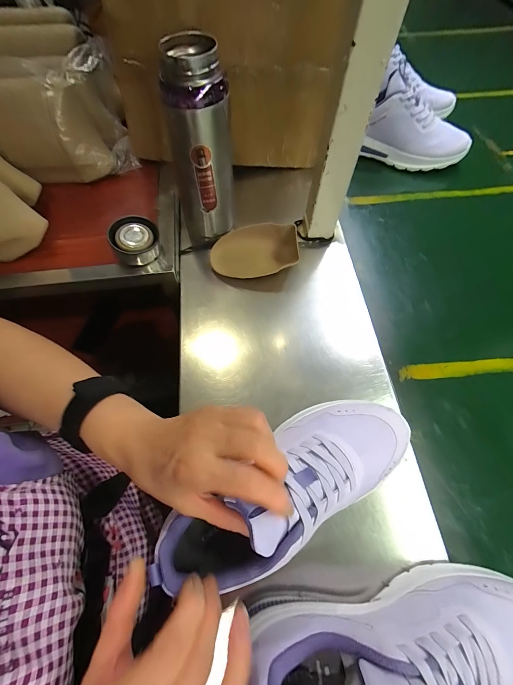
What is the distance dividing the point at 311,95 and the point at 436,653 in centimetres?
67.1

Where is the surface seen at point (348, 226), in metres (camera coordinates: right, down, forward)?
(0.160, -0.203, 0.532)

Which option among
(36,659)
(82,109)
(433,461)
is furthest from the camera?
(82,109)

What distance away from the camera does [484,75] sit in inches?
39.20

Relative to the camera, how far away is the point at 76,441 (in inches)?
9.58

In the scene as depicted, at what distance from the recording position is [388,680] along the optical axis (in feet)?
0.559

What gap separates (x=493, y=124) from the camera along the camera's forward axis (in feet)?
2.602

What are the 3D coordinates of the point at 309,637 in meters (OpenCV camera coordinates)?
(0.036, 0.203, 0.198)

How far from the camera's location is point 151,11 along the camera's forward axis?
1.571 ft

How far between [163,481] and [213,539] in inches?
4.35

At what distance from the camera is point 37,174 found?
18.87 inches

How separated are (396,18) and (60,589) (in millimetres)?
530

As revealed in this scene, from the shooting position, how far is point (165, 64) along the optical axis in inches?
11.39

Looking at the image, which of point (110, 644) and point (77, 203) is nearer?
point (110, 644)

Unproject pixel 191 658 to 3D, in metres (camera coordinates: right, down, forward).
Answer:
(-0.036, 0.173, 0.154)

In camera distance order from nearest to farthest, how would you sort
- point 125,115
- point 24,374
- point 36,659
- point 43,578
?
point 36,659
point 43,578
point 24,374
point 125,115

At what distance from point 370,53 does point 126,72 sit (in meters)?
0.350

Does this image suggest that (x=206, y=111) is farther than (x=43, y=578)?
Yes

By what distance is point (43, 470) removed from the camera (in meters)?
0.237

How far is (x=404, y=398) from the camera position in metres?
0.398

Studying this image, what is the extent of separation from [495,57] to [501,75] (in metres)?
0.066

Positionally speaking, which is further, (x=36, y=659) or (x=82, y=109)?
(x=82, y=109)

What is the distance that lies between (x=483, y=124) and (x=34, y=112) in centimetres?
100.1
